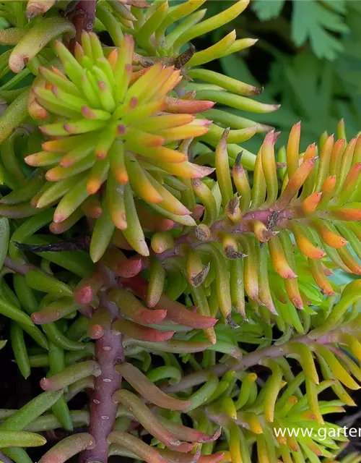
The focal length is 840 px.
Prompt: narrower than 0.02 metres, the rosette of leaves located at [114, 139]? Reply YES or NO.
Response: NO

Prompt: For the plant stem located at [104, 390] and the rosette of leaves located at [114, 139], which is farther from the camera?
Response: Between the plant stem located at [104, 390] and the rosette of leaves located at [114, 139], the more distant from the lens is the plant stem.

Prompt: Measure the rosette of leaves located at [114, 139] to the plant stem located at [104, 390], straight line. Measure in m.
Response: A straight line from the rosette of leaves located at [114, 139] to the plant stem located at [104, 390] would be 0.051 metres long.

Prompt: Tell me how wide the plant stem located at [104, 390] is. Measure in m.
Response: The width of the plant stem located at [104, 390] is 0.005 metres.

